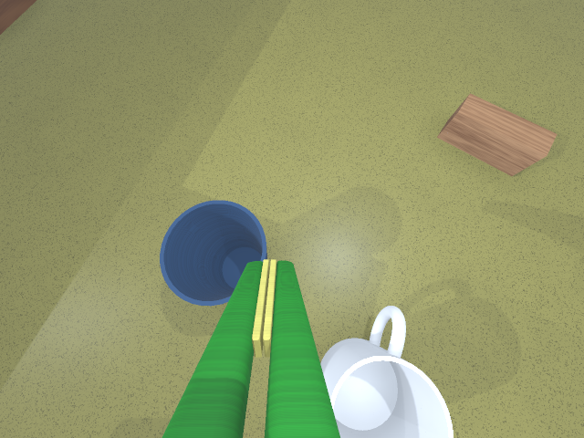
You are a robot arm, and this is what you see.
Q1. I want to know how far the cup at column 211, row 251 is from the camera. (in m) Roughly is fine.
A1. 0.25 m.

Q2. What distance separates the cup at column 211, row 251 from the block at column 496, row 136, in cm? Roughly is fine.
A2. 34 cm.

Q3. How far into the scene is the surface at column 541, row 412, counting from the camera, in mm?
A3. 231 mm.

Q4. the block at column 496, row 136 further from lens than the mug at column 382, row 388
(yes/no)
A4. Yes.

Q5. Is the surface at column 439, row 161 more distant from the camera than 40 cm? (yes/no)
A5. No.

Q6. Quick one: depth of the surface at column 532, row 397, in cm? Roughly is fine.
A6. 24 cm.

